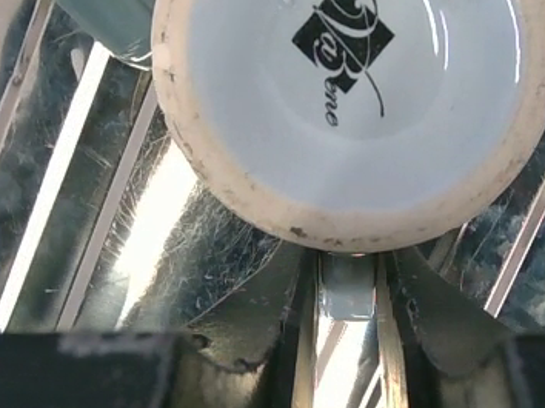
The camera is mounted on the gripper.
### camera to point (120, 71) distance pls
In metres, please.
approx. 0.20 metres

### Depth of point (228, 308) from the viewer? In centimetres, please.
approx. 9 centimetres

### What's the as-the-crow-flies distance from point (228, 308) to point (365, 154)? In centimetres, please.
approx. 3 centimetres

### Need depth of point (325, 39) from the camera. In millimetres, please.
approx. 97 millimetres

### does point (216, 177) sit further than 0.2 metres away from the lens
no

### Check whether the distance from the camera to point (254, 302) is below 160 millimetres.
yes

